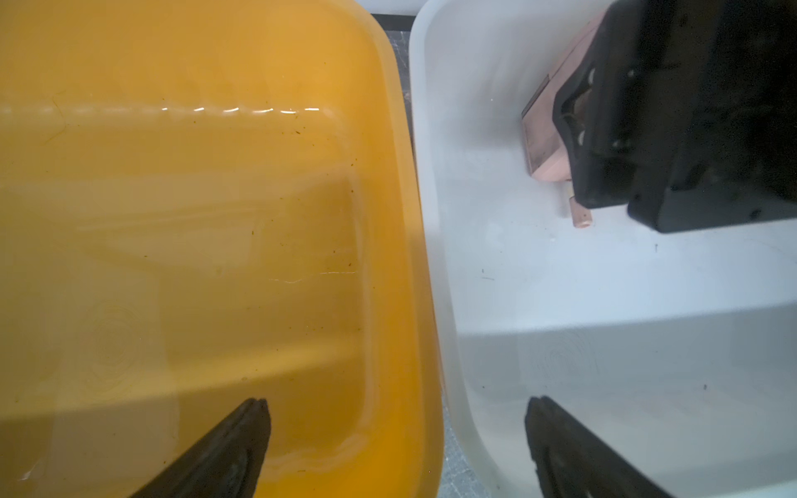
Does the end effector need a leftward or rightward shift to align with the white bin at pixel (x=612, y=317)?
Right.
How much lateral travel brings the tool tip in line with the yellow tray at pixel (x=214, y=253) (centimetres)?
11 centimetres to the left.
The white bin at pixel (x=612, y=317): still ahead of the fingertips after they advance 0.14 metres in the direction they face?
No.
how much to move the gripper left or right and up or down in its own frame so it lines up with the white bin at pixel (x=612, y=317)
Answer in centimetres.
15 centimetres to the right and 4 centimetres down.
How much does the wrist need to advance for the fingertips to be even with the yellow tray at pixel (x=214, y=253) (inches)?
3 inches.
